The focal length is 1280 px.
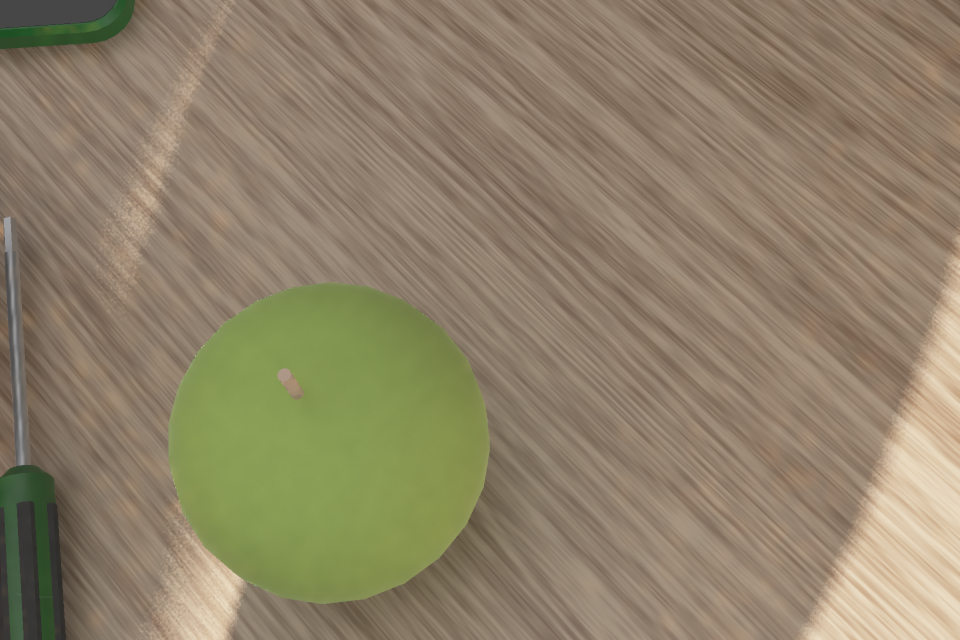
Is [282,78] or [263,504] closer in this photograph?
[263,504]

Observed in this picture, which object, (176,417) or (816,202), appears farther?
(816,202)

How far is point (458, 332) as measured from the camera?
30.8cm

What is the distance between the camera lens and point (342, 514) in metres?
0.238

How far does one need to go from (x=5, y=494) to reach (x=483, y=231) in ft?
0.418

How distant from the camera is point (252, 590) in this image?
11.38 inches

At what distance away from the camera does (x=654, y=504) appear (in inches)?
11.31

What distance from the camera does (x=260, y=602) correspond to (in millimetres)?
288

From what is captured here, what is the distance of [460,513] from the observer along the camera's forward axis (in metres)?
0.255

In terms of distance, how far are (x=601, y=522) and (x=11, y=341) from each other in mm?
148

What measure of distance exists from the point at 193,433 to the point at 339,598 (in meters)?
0.044

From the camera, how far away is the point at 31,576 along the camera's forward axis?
0.922 feet

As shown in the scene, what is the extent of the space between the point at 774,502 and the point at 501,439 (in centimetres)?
6.3

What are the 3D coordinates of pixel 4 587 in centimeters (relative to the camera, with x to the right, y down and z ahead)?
(-10.4, 5.9, 28.1)

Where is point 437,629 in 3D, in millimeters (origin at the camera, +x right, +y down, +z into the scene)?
(-9, 68, 282)

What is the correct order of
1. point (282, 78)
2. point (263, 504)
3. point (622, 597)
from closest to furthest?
point (263, 504) < point (622, 597) < point (282, 78)

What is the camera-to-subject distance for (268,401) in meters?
0.240

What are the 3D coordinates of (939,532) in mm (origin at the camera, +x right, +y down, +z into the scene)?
(100, 46, 279)

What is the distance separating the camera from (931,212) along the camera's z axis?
1.009 ft

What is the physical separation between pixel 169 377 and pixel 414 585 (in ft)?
0.262

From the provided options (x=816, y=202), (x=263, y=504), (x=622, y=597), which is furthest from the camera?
(x=816, y=202)

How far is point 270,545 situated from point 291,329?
0.041m

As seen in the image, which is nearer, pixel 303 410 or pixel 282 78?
pixel 303 410
